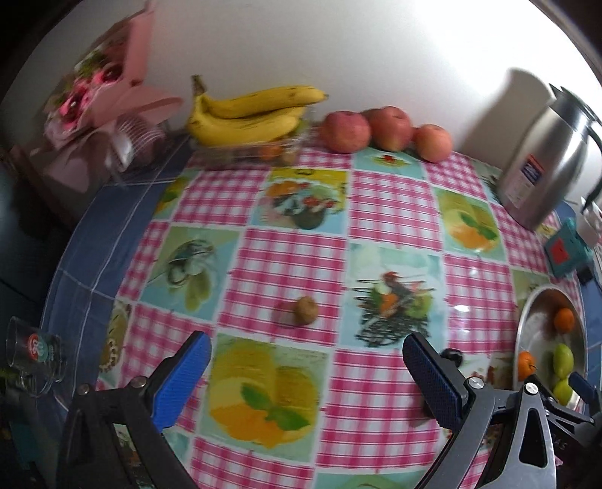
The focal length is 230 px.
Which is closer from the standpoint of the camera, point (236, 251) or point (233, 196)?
point (236, 251)

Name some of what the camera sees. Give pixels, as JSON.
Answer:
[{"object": "glass mug", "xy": [32, 357]}]

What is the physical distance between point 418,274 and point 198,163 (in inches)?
15.42

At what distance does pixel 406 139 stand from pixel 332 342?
330mm

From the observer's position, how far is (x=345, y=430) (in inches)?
6.82

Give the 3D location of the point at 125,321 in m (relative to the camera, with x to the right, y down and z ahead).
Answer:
(-0.231, 0.072, 0.226)

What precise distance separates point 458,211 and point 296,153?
259 mm

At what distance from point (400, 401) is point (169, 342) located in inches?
9.86

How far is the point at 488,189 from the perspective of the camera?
30.7 cm

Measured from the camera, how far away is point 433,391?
7.2 cm

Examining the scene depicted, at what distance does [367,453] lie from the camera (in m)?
0.16

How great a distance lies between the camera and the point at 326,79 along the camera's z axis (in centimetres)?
29.9

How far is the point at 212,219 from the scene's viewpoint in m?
0.29

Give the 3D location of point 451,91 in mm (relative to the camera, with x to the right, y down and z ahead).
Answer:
(255, -302, 255)

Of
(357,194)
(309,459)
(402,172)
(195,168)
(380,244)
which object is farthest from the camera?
(195,168)

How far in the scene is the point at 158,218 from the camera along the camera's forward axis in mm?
298

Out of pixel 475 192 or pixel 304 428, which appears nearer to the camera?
pixel 304 428

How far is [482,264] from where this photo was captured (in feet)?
0.79
